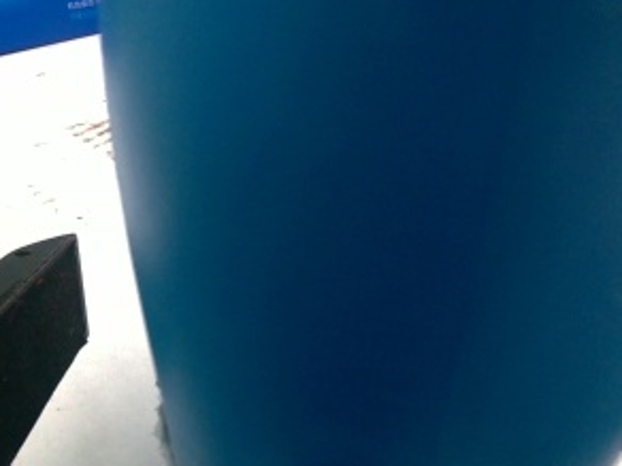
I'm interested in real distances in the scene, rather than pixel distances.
spatial distance the spot at 5,384 to the spot at 37,433: 0.06 m
spatial distance the spot at 109,196 to the spot at 128,322: 0.08 m
spatial distance the spot at 96,443 to the spot at 135,328: 0.04 m
measured depth of the spot at 5,384: 0.06 m
the spot at 56,160 range from camera: 0.22 m
